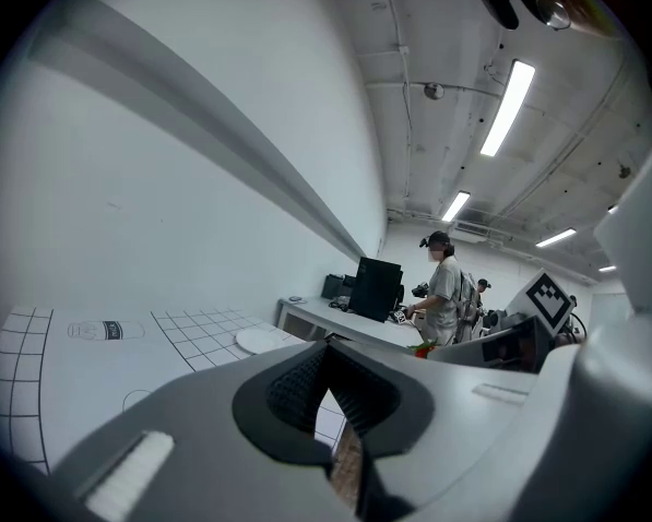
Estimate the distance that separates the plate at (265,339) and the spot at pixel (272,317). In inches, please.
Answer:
24.9 in
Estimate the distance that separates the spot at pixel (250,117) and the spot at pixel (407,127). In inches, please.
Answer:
78.6 in
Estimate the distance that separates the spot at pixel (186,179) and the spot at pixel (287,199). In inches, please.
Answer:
23.2 in
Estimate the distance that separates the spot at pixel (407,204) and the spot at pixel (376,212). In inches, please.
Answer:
64.7 in
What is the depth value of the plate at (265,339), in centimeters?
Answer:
49.9 cm
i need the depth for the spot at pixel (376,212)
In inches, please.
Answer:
107.9 in
